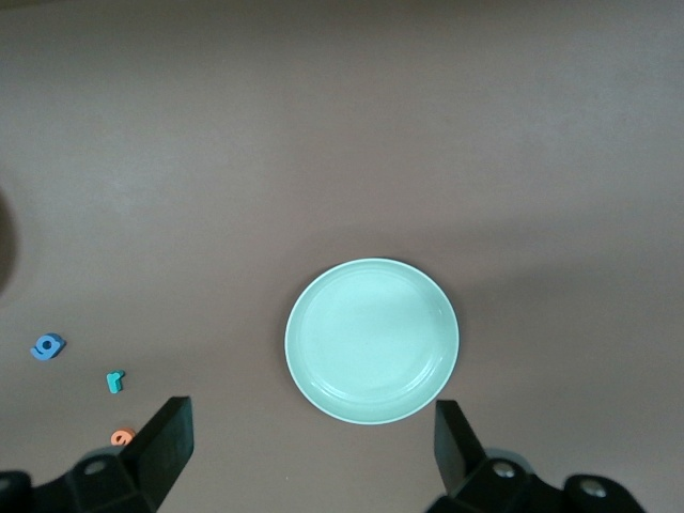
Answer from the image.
Q: So how far away from us is the surface at [373, 187] in this picture?
1) 46.6 centimeters
2) 73.2 centimeters
A: 1) 46.6 centimeters
Q: Range to the surface at [24, 422]?
1) 6.8 centimeters
2) 49.8 centimeters
3) 13.2 centimeters
4) 25.6 centimeters
A: 2) 49.8 centimeters
Q: How far is the surface at [452, 481] from where the picture was taken?
1) 12.4 centimeters
2) 6.2 centimeters
A: 1) 12.4 centimeters
Q: Taking depth into account, what's the distance between the surface at [373, 187] and the surface at [213, 207]?
1) 6.5 centimeters
2) 12.9 centimeters
3) 9.1 centimeters
4) 18.1 centimeters
A: 4) 18.1 centimeters
Q: i need the depth for the surface at [510, 347]
1) 32.1 centimeters
2) 50.0 centimeters
3) 20.6 centimeters
A: 2) 50.0 centimeters
